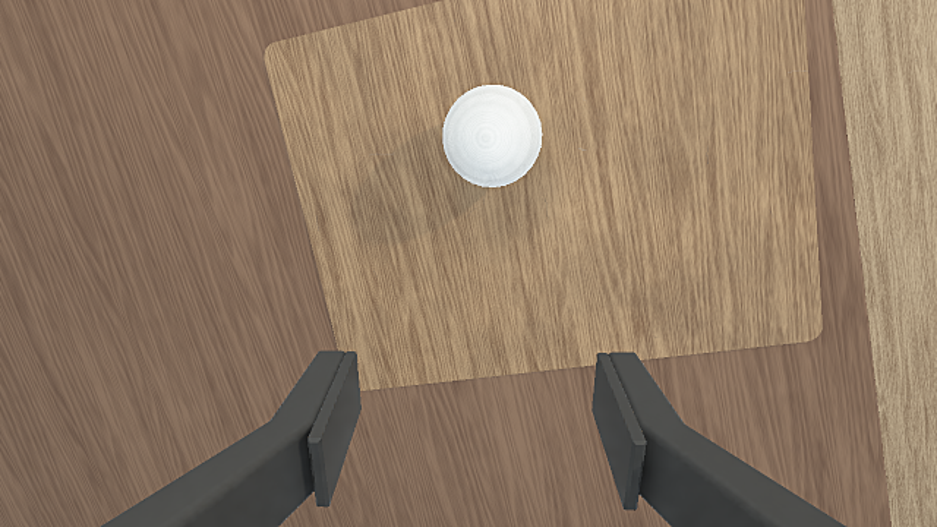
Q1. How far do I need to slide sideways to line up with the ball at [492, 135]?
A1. 0.9 cm right

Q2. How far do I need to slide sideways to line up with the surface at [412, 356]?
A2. 5.3 cm left

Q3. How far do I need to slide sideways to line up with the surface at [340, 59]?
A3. 10.1 cm left

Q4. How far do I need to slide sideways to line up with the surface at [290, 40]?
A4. 13.9 cm left

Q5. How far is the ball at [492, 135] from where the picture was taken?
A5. 33.2 cm

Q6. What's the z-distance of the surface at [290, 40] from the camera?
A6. 40.3 cm

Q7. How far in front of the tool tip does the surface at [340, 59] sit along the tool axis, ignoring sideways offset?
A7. 33.4 cm

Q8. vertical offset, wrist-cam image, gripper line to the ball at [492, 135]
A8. 1.5 cm up

